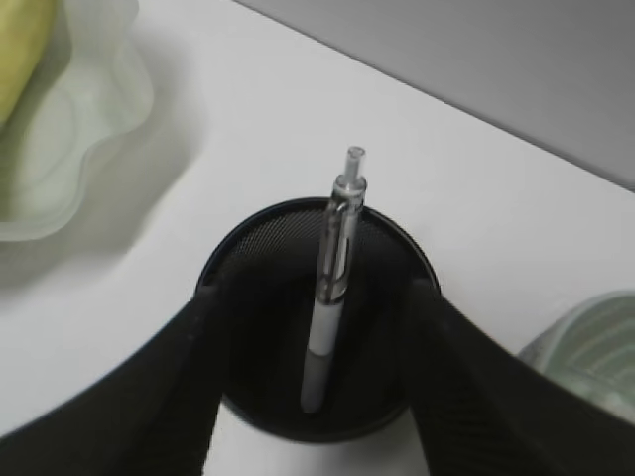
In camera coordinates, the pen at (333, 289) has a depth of 156 mm.
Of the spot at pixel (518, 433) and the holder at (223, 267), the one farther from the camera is the holder at (223, 267).
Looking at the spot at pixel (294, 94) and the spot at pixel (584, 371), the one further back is the spot at pixel (294, 94).
